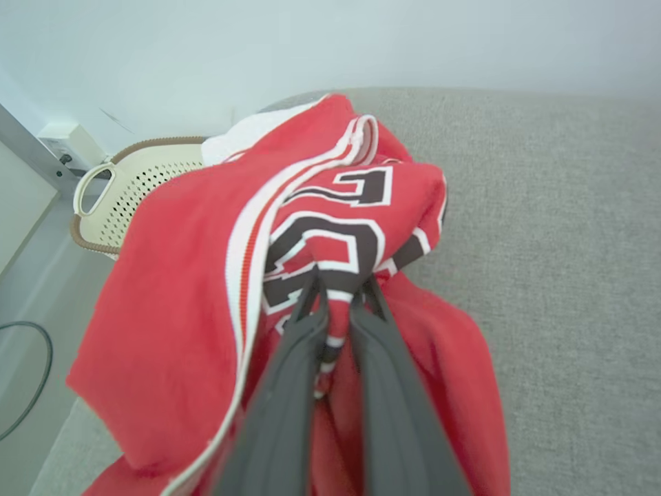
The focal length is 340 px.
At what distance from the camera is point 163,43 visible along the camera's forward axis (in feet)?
1.265

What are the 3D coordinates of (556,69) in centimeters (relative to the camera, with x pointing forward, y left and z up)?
(33.0, -22.6, 17.9)

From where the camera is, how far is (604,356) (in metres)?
0.116

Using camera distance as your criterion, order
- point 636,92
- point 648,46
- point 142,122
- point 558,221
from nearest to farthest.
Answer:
point 558,221 → point 648,46 → point 636,92 → point 142,122

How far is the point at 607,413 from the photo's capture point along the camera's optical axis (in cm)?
10.6

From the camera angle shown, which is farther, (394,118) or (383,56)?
(383,56)

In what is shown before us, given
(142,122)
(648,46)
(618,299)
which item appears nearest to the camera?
(618,299)

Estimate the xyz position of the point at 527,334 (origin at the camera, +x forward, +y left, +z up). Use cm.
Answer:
(12.5, -7.5, -3.3)

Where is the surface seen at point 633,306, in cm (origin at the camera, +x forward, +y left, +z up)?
(12.5, -11.9, -2.3)

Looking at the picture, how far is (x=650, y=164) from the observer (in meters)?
0.171

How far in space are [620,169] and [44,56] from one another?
0.620 meters

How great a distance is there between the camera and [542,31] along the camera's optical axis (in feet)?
1.006

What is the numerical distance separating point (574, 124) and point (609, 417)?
172mm

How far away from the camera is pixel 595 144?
7.27 inches

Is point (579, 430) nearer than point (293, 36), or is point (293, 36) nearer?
point (579, 430)

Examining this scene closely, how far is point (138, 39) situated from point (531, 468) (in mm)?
511

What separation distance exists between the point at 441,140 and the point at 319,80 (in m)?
0.239

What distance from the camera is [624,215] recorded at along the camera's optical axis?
0.493 feet

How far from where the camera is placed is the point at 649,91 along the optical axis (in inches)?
12.82

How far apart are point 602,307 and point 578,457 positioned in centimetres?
5.8

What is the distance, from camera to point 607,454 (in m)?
0.099

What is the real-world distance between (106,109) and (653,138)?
1.971 ft

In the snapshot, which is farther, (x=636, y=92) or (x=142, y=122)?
(x=142, y=122)
